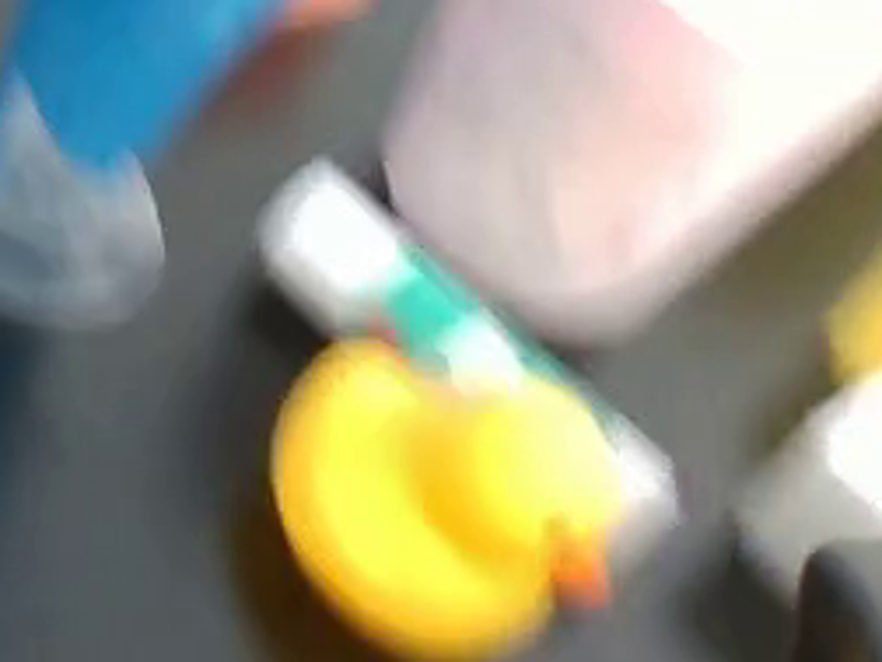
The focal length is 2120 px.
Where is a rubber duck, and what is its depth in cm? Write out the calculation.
Location: (442, 509)
Opposite edges: (273, 475), (604, 549)
Span in pixels = sqrt((604 - 273)**2 + (549 - 475)**2) = 339 px
Real span ~ 5.2 cm
Depth = focal length * real span / span in pixels = 2120 * 5.2 / 339 = 32.5 cm
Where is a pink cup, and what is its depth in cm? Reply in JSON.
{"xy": [607, 117], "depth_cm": 36.0}
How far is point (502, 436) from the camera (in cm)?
31.5
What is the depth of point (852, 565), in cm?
10.9
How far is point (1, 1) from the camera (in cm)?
40.4
